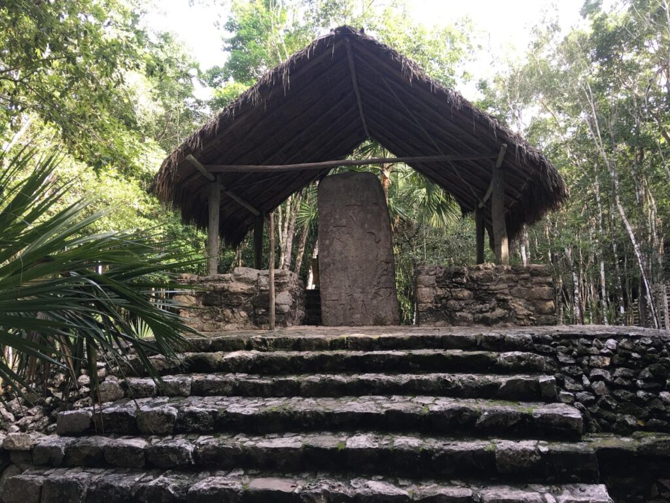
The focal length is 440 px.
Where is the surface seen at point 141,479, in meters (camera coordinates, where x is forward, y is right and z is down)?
(2.65, -1.16, 1.37)

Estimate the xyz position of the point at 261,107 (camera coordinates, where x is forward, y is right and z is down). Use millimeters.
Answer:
(5555, -926, -1814)

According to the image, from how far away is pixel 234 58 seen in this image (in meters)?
18.0

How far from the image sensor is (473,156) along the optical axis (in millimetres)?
5891

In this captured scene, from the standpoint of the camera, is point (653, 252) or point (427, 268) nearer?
point (427, 268)

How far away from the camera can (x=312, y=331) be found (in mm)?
4848

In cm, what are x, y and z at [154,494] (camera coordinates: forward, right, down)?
(252, -103, 138)

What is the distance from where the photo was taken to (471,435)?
2775 millimetres

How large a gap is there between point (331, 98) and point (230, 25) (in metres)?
15.6

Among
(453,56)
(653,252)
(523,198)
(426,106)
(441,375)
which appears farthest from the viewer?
(453,56)

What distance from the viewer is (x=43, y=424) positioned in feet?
12.6

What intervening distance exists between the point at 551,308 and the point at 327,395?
3308 millimetres

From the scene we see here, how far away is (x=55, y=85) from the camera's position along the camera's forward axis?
216 inches

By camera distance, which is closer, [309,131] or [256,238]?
[309,131]

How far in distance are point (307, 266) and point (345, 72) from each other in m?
10.2

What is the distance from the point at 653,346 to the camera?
3.74 meters

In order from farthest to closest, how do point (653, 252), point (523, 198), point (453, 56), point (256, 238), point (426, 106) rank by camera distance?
1. point (453, 56)
2. point (653, 252)
3. point (256, 238)
4. point (523, 198)
5. point (426, 106)

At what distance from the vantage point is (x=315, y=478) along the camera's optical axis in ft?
8.27

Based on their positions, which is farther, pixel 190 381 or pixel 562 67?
pixel 562 67

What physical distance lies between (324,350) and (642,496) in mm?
2431

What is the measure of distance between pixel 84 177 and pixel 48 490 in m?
8.18

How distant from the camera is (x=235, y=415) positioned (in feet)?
9.95

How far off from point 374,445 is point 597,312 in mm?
14321
